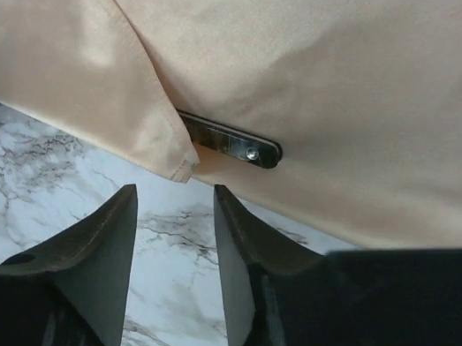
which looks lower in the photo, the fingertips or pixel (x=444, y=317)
pixel (x=444, y=317)
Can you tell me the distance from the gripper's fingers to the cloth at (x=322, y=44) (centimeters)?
approx 8.5 cm
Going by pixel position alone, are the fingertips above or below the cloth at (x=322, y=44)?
below
